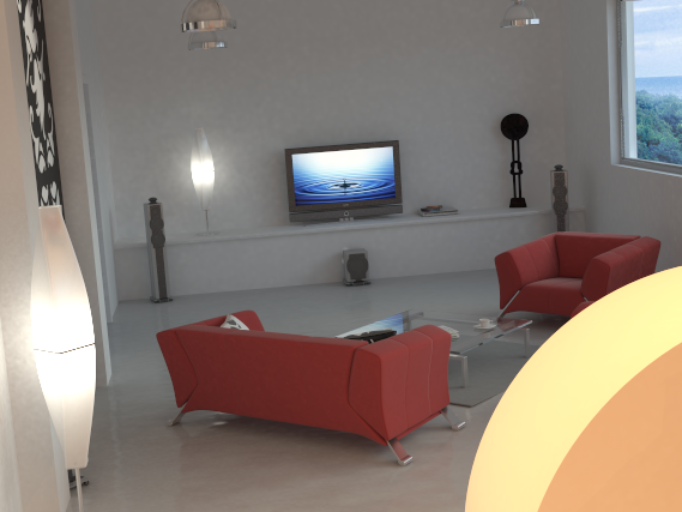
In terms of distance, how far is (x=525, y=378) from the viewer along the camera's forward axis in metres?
2.86

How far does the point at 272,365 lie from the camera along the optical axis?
22.1 ft

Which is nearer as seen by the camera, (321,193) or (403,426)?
(403,426)

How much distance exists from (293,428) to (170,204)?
19.6 ft

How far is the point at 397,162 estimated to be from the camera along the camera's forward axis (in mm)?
12676

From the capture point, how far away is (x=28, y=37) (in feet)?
23.7

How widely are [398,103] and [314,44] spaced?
1229 millimetres

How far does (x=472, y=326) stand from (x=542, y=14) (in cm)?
569

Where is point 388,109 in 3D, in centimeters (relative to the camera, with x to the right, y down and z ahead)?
(57, -176, 1281)

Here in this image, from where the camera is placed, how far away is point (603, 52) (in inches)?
458

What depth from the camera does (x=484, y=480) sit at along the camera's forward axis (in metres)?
2.83

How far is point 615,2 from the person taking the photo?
11.4 metres

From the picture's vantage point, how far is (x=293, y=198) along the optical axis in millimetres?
12586

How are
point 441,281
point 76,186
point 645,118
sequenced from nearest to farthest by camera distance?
point 76,186
point 645,118
point 441,281

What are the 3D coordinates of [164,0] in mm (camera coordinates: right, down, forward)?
(-2058, -2982, 12289)

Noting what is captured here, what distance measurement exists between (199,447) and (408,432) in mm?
1376

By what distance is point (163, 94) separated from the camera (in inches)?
490

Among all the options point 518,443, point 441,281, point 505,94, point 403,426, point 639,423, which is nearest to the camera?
point 639,423

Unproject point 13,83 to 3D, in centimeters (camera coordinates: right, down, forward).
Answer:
(-170, -90, 544)

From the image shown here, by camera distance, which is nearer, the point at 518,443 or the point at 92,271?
the point at 518,443

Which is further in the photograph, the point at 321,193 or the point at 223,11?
the point at 321,193

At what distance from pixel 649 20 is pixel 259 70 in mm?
4414

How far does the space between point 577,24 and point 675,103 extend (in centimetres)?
243
